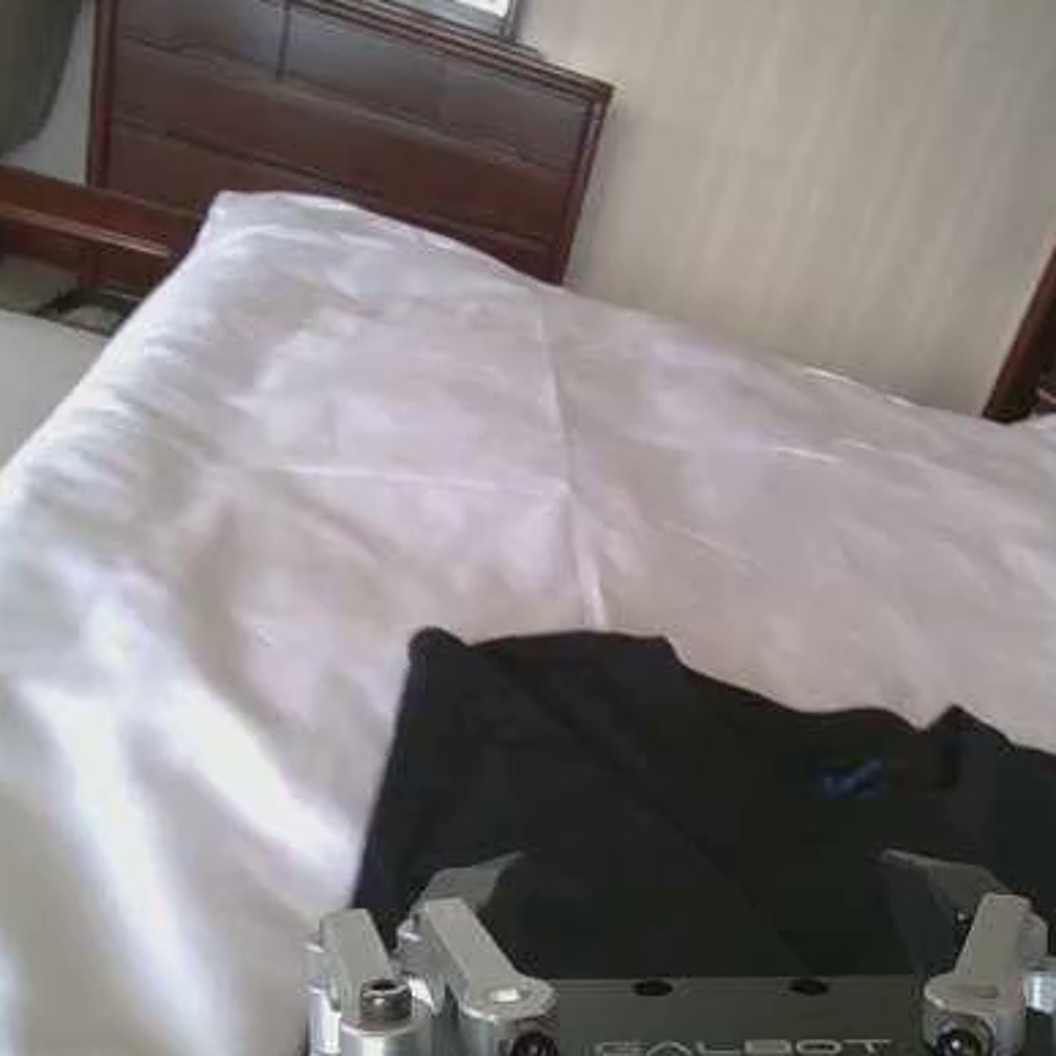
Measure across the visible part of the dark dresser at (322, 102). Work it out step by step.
True span ≈ 115.1 cm
Edges: (96, 59), (592, 154)
Apparent span = √((592 - 96)² + (154 - 59)²) = 505 px
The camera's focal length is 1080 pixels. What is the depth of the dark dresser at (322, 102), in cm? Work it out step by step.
Distance from the camera = focal length · true span / apparent span = 1080 · 115.1 / 505 = 246.2 cm
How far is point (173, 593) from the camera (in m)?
0.446
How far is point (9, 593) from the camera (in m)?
0.413
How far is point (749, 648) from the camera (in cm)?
57.2
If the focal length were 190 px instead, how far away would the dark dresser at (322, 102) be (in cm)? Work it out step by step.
Distance from the camera = focal length · true span / apparent span = 190 · 115.1 / 505 = 43.3 cm
